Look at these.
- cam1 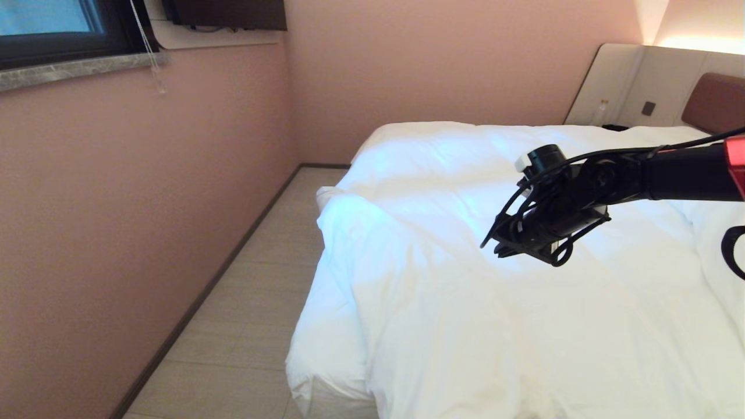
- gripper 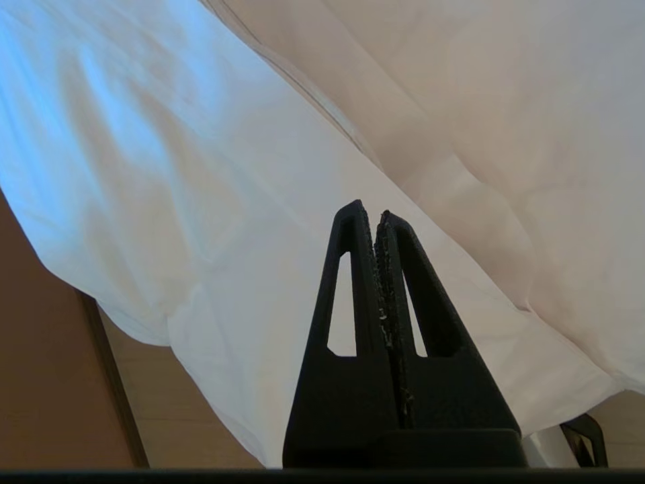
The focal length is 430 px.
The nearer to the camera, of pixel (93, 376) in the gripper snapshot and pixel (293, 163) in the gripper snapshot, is pixel (293, 163) in the gripper snapshot.
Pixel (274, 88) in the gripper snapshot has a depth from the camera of 9.4 inches.
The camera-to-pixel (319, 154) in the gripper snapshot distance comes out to 9.5 inches.
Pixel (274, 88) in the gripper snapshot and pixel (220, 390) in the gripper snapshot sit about 8.4 inches from each other.
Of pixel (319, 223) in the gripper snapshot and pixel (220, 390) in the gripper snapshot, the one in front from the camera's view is pixel (319, 223) in the gripper snapshot.
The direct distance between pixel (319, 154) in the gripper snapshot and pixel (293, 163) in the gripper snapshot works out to 0.6 inches.
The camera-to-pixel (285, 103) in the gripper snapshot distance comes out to 9.4 inches.
